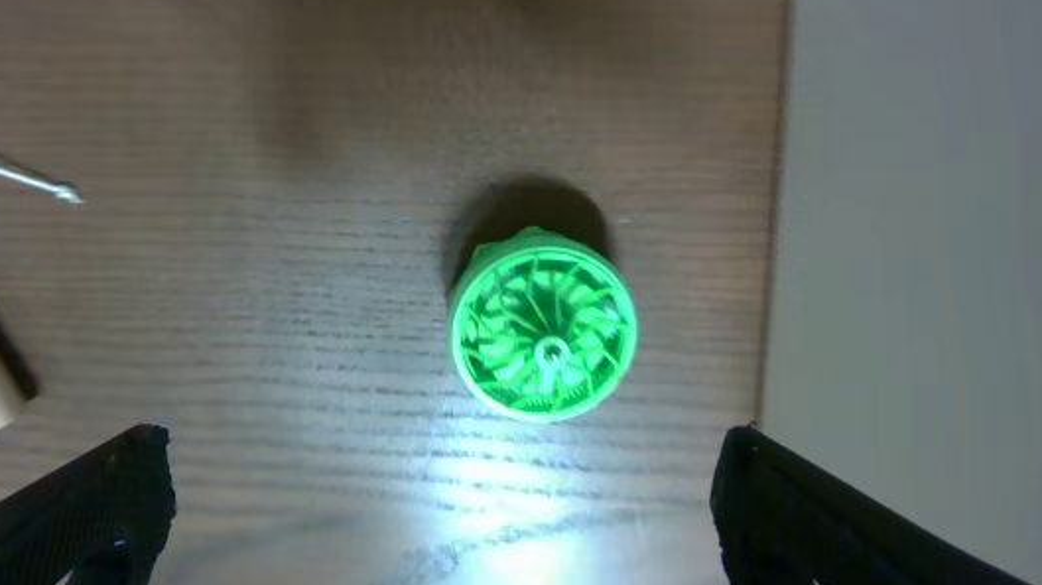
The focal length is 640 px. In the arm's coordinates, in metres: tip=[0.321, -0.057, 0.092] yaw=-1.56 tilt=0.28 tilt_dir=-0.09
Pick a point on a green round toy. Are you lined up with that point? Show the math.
Green round toy: pixel (544, 320)
Spot straight below the gripper: (422, 289)
Offset right in the picture ≈ 0.032 m
Offset up in the picture ≈ -0.001 m
Picture right, in the arm's axes = (cos(yaw), sin(yaw)) = (cos(-1.56), sin(-1.56)) = (0.011, -1.000)
Picture up, in the arm's axes = (-sin(yaw), cos(yaw)) = (1.000, 0.011)
Move = offset right · picture right + offset up · picture up = 0.032 · (0.011, -1.000) + (-0.001) · (1.000, 0.011) = (-0.001, -0.032) m
Target = tip + move = (0.321, -0.057) + (-0.001, -0.032) = (0.320, -0.089) m
Length of the move = √((-0.001)² + (-0.032)²) = 0.032 m
Lined up (within 0.02 m)? 0.032 ≥ 0.02, so no
